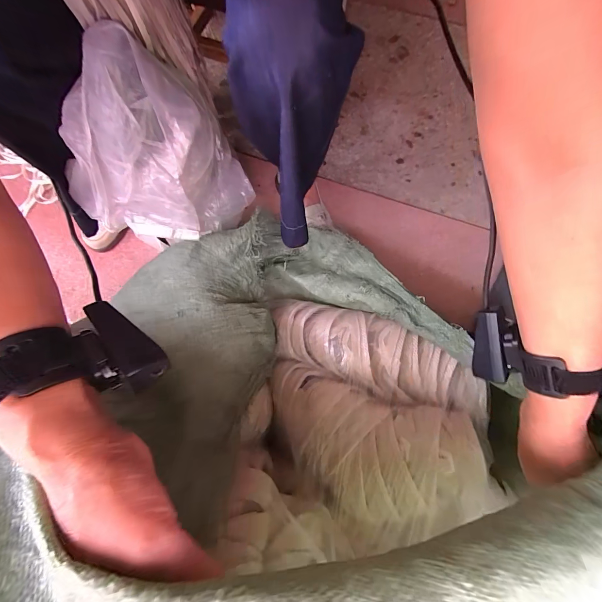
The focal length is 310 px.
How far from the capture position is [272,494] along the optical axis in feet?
1.13

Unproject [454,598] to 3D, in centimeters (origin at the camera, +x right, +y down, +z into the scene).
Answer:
(7.7, 15.0, 15.4)

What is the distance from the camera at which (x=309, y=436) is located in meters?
0.44

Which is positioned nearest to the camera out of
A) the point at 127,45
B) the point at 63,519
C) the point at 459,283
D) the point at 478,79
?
the point at 63,519

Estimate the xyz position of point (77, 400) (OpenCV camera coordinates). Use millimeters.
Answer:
(-122, 54, 167)

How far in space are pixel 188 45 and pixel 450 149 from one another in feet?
1.87

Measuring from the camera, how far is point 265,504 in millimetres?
335

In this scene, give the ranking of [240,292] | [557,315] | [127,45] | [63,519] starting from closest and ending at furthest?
[63,519], [557,315], [127,45], [240,292]

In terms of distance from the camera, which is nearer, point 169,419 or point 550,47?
point 550,47

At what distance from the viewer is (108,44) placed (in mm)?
353

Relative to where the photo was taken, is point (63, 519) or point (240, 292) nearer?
point (63, 519)

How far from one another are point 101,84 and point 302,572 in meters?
0.51

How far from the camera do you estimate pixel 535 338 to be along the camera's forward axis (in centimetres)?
23.5

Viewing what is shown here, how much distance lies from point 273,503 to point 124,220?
477 millimetres

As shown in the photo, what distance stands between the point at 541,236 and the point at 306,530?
0.36 m

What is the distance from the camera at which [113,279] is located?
2.209 feet

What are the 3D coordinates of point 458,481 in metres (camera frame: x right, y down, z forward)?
(0.199, 0.228, 0.388)

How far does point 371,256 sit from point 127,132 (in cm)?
39.3

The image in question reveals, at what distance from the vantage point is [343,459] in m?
0.42

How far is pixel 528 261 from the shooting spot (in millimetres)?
211

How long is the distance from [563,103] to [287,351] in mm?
421

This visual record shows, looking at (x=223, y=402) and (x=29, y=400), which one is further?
(x=223, y=402)

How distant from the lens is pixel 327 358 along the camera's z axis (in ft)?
1.54
